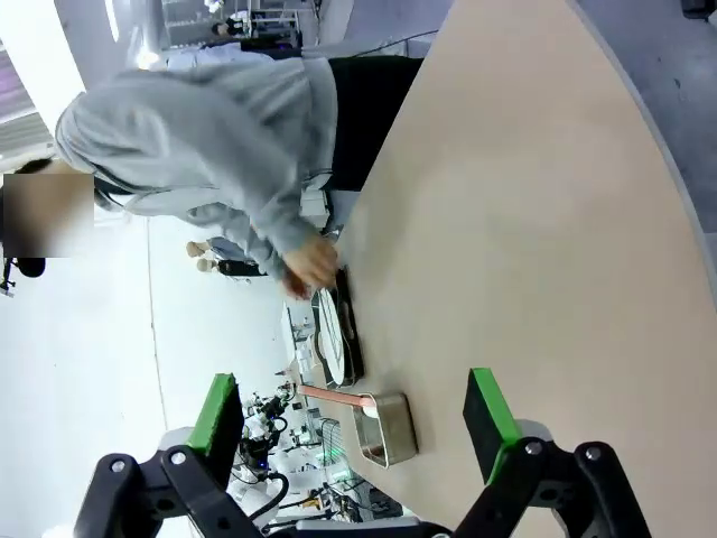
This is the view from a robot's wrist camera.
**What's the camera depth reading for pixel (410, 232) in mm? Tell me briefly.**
The distance between the lens and pixel (410, 232) is 546 millimetres.

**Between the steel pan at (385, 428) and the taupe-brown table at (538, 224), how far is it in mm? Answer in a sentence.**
A straight line from the taupe-brown table at (538, 224) to the steel pan at (385, 428) would be 413 millimetres long.

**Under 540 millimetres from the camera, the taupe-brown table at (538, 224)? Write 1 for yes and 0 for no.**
1

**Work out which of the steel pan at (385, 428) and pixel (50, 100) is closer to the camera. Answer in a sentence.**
The steel pan at (385, 428) and pixel (50, 100) differ in depth, and the closer of them is the steel pan at (385, 428).

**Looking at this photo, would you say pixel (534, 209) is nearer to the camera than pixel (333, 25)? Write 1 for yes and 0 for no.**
1

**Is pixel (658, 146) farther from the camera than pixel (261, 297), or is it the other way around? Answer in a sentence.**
Between pixel (658, 146) and pixel (261, 297), the one lying at greater depth is pixel (261, 297).

